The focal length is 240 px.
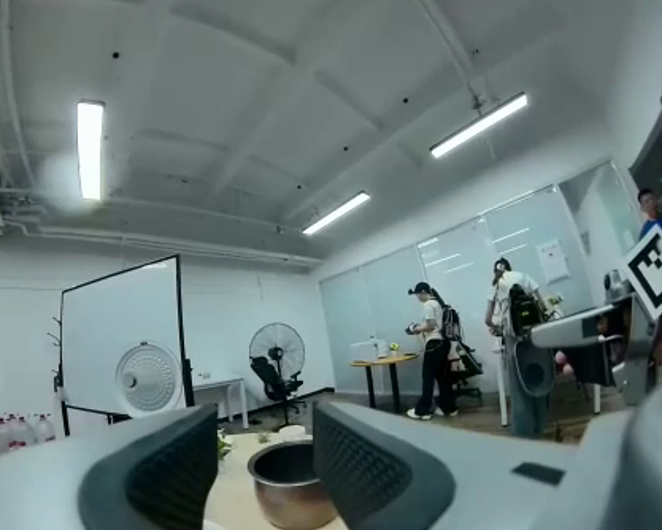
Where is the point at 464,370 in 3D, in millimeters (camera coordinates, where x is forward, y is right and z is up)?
(2842, 1743, -1270)

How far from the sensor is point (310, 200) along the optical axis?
162.92 inches

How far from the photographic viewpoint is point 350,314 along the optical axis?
4624 mm

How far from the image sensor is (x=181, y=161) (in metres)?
2.78

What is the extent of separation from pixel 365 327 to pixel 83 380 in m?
4.13

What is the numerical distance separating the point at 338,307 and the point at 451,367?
2446mm

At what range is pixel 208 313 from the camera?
11.048 ft

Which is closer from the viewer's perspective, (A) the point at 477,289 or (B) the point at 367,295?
(A) the point at 477,289

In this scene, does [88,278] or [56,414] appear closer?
[56,414]

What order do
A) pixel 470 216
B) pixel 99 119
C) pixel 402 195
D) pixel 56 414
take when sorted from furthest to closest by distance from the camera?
pixel 402 195, pixel 470 216, pixel 56 414, pixel 99 119

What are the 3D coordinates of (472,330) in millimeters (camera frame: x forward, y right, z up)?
(3281, 2037, -877)

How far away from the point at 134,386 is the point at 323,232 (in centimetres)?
489.3

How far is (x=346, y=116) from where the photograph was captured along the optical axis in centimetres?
298.5

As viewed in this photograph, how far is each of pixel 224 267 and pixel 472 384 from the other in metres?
4.27

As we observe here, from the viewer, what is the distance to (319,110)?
9.139ft

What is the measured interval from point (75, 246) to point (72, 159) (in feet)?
4.03

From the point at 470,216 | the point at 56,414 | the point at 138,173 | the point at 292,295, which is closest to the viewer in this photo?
the point at 56,414

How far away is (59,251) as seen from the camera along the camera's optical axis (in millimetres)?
1898

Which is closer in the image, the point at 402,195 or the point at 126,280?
the point at 126,280

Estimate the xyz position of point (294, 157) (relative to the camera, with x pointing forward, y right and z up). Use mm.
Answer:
(3467, -490, 1625)

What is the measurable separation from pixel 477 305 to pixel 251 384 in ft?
11.90

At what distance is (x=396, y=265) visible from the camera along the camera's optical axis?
4.16m

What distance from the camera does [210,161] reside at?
2985mm
